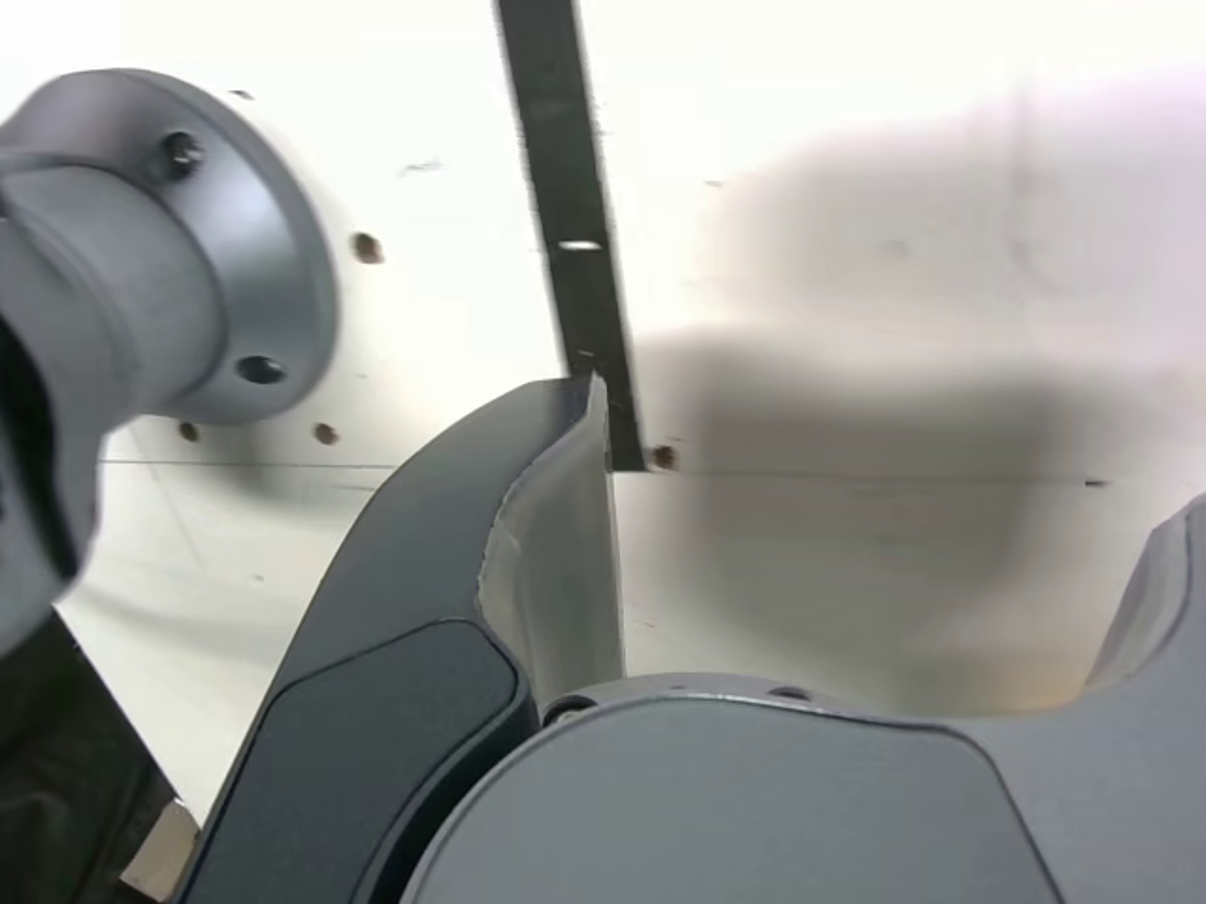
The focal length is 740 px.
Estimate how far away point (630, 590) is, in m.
0.246
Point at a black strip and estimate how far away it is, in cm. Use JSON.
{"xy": [558, 142], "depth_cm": 17.8}
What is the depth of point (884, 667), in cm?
23.5
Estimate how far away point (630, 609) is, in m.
0.251
